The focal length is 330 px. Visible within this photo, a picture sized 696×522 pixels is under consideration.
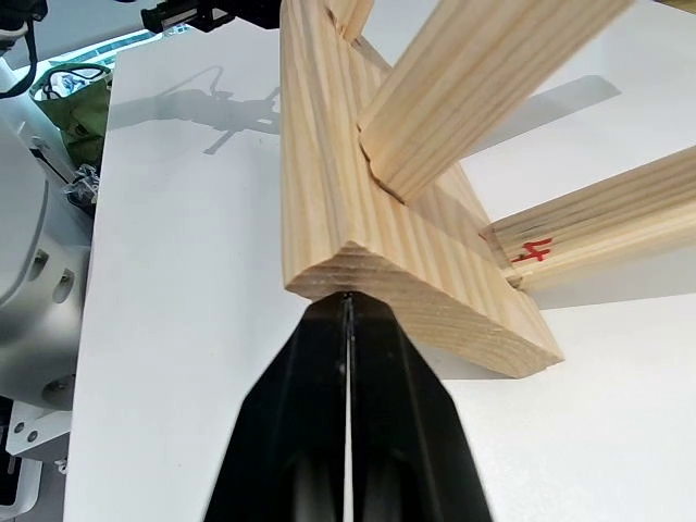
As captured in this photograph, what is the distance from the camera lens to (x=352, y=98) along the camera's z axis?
0.137 metres

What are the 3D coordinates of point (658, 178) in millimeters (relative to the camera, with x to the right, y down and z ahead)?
(131, -43, 138)

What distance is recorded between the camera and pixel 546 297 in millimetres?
189

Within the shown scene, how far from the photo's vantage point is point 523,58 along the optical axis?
8.4 centimetres

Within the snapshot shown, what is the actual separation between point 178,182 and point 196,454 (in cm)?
24.1

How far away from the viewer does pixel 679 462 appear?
0.448 feet

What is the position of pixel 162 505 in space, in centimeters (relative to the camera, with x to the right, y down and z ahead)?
(-8.8, 10.7, 15.7)

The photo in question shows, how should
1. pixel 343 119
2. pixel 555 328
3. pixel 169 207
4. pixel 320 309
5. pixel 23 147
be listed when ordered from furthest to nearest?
pixel 169 207 > pixel 23 147 > pixel 555 328 > pixel 343 119 > pixel 320 309

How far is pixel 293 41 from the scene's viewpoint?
15.7 cm

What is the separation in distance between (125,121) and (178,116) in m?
0.070

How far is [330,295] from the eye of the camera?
94 mm

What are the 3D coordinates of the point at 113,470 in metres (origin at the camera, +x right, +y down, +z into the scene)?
(-0.120, 0.097, 0.169)

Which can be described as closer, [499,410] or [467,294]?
[467,294]

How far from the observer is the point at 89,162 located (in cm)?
122.2

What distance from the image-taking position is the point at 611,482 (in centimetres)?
13.7

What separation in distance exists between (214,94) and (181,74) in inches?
3.75

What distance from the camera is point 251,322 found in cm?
20.8

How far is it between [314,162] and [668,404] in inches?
7.43

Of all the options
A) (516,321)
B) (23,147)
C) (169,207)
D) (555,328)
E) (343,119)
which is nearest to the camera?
(343,119)

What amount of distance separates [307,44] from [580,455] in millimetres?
220

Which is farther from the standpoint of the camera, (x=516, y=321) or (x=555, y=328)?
(x=555, y=328)

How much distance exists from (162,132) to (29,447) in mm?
333
